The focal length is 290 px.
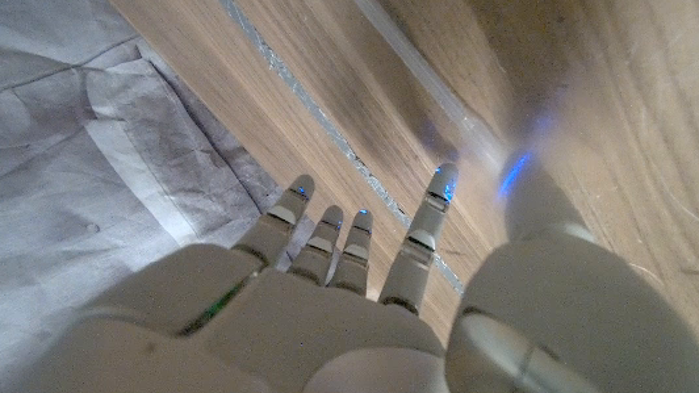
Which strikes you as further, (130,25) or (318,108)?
(130,25)

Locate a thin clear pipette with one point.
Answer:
[453, 109]

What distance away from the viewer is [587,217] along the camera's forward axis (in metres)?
0.139

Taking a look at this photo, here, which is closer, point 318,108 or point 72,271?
point 318,108

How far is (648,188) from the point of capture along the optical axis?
4.37 inches

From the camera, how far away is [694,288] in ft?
0.404

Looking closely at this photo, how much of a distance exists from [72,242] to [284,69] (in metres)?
0.358

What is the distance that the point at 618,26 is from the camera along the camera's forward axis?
8.9 centimetres

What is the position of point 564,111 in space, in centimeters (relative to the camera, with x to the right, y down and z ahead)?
(8.8, -3.2, 11.5)

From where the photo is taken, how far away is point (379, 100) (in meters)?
0.189

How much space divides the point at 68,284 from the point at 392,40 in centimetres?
47.5

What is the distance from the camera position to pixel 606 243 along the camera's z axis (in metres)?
0.141

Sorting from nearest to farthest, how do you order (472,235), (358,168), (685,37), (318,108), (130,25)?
(685,37)
(472,235)
(318,108)
(358,168)
(130,25)

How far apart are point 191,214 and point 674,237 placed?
496 millimetres

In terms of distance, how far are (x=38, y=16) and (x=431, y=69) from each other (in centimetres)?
50.9

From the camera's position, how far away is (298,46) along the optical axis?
208 millimetres

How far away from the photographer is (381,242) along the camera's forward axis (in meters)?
0.362

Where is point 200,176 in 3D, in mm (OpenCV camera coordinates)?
(-216, -25, 450)
